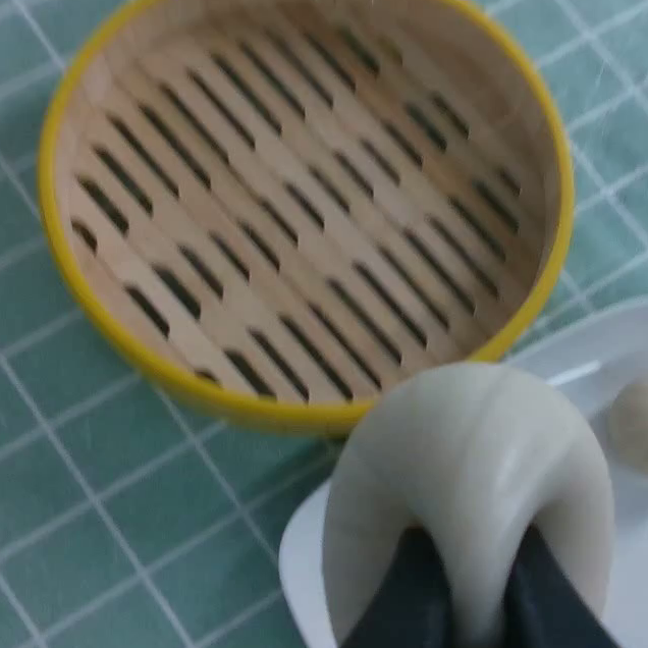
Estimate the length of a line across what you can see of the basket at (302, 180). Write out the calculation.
Real size ≈ 21.8 cm
Opposite edges: (41, 205), (573, 205)
Apparent size = 573 - 41 = 532 px
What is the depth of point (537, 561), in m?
0.104
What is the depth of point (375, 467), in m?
0.119
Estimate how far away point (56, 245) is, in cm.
36.2
